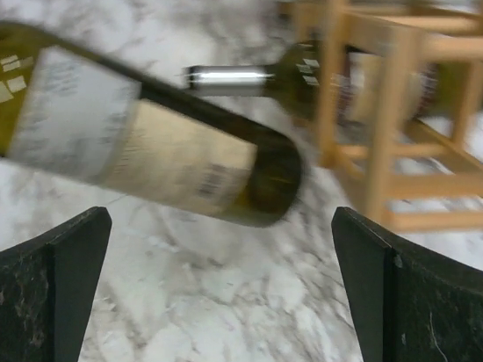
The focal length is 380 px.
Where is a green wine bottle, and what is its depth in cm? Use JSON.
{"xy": [67, 112], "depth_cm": 17.9}
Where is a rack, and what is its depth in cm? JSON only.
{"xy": [415, 32], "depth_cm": 18.7}
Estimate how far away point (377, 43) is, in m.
0.210
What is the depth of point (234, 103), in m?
0.436
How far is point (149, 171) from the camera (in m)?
0.203
